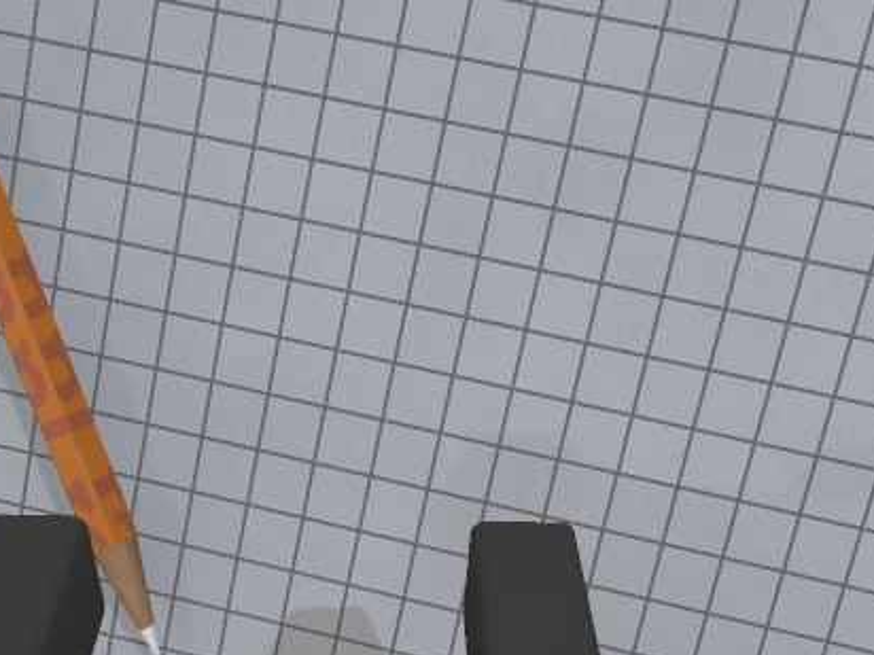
> Estimate the camera's range to the pencil at pixel <35, 342>. (Unit: cm) Roughly is fine. Answer in JSON.
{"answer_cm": 15}
> 2.7 cm forward along the gripper axis — would that still leave it short of point <68, 185>? Answer in JSON.
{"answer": true}
> Quick check: fingertips to point <582, 287>, along the approach axis, how far? (Unit: cm) Roughly is fine. Answer in JSON.
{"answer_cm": 5}
> Tell me the sideways offset of the pencil at pixel <35, 342> relative to the end effector. (Unit: cm) Roughly is fine. Answer in JSON. Use signs: + is right.
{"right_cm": -4}
> For alignment with point <582, 287>, what lateral step should the arm take? (Unit: cm) Roughly is fine. Answer in JSON. Use signs: + is right.
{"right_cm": 4}
> right shift needed to reach point <68, 185>? Answer in JSON.
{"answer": false}
